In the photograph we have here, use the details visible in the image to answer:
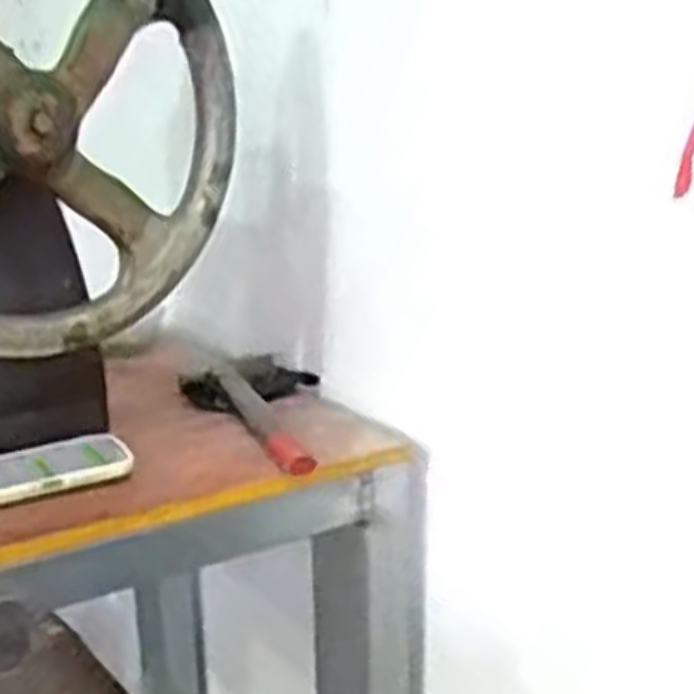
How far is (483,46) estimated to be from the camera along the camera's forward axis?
94.7 cm

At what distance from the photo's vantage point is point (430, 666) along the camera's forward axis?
111.3cm

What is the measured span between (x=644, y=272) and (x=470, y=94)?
0.702ft

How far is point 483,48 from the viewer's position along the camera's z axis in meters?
0.95

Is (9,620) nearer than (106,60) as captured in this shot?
Yes

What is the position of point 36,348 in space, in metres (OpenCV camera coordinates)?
(-0.256, 0.001, 0.917)

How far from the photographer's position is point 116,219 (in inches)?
37.31

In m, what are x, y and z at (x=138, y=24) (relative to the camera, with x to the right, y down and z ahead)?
(-0.166, -0.253, 0.919)

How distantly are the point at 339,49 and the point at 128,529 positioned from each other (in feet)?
1.46

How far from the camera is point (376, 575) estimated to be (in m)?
1.03

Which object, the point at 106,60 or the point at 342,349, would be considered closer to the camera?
the point at 106,60

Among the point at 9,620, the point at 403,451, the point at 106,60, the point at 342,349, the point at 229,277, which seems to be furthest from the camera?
the point at 229,277

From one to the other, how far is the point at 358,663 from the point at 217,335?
436 millimetres

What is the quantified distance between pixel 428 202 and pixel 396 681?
46.1cm

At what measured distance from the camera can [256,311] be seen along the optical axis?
1332 mm

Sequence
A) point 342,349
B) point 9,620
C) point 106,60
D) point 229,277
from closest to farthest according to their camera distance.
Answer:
1. point 9,620
2. point 106,60
3. point 342,349
4. point 229,277

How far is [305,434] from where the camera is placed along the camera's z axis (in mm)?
955

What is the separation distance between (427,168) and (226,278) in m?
0.33

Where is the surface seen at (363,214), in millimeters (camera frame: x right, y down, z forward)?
(14, -120, 1071)

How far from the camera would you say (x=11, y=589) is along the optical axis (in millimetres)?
816

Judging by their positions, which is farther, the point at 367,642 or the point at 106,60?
the point at 367,642

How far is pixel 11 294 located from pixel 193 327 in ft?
1.23

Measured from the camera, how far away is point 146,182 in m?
0.99
